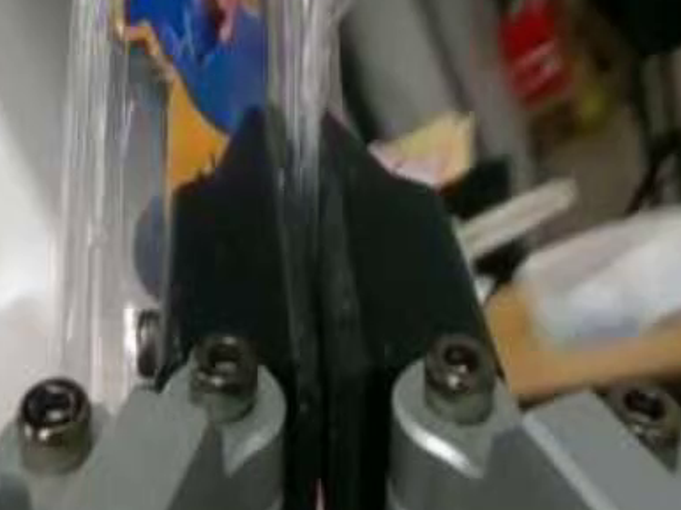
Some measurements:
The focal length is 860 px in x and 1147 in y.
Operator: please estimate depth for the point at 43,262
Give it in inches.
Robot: The point at 43,262 sits about 31.0 inches away.
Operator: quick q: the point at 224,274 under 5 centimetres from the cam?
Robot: no
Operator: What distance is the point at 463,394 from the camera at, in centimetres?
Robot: 9.0 centimetres, roughly.
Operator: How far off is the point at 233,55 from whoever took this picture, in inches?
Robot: Close to 5.7 inches.
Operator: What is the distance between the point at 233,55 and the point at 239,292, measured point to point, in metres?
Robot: Around 0.052 metres.
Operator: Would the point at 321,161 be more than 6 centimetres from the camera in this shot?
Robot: yes
